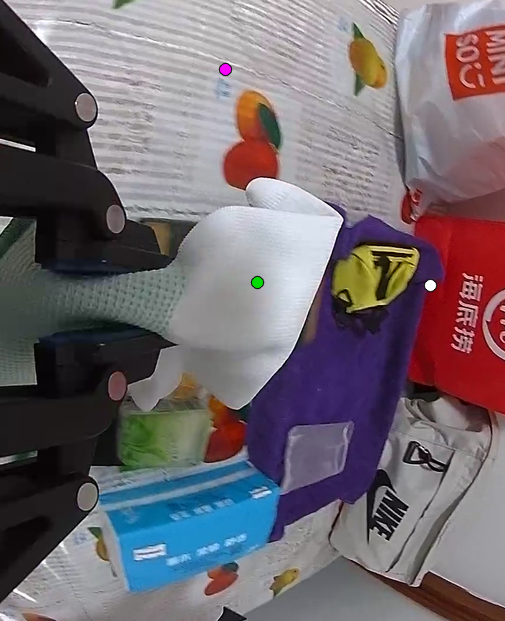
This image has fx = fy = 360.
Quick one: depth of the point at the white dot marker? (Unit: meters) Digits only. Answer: 0.418
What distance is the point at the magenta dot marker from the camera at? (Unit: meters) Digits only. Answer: 0.231
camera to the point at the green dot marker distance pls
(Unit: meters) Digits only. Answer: 0.105
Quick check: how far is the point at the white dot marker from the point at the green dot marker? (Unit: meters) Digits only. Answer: 0.384
